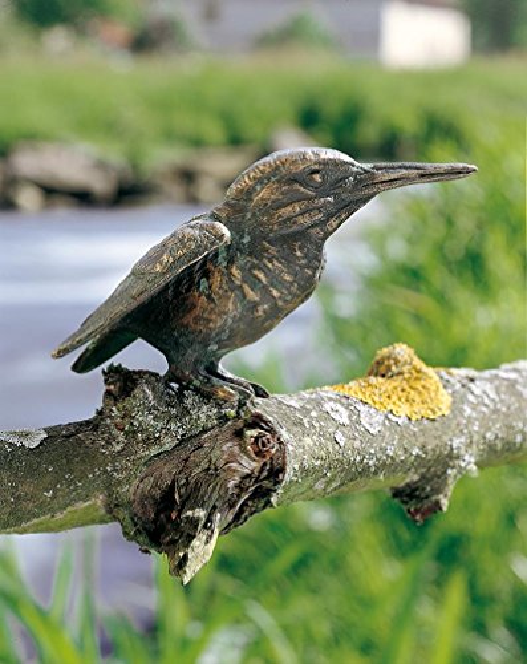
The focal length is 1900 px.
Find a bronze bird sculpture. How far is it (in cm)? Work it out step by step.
Pixel: (240, 263)
Endpoints: (77, 371), (463, 164)
Span in pixels = √((463 − 77)² + (371 − 164)²) = 438 px
Real span ≈ 16.0 cm
Distance = focal length × real span ÷ span in pixels = 1900 × 16.0 ÷ 438 = 69.4 cm
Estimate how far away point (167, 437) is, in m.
0.682
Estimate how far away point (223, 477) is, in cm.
66.5
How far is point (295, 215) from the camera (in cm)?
69.2
